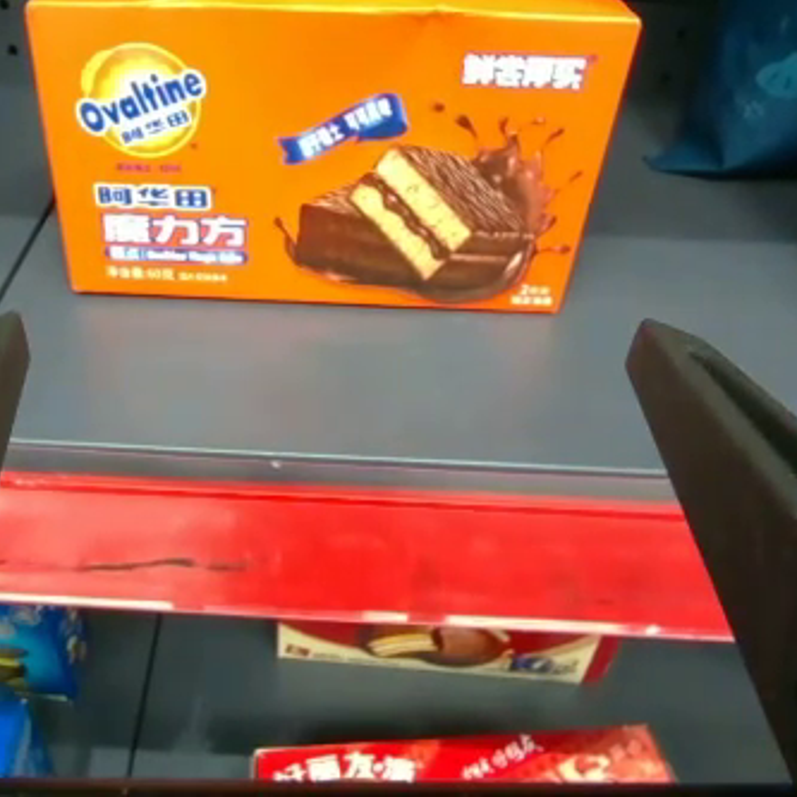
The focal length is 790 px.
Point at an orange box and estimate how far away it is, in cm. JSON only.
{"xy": [326, 137], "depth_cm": 23.2}
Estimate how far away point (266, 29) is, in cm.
21.3
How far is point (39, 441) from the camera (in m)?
0.22
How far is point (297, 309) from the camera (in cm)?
26.8
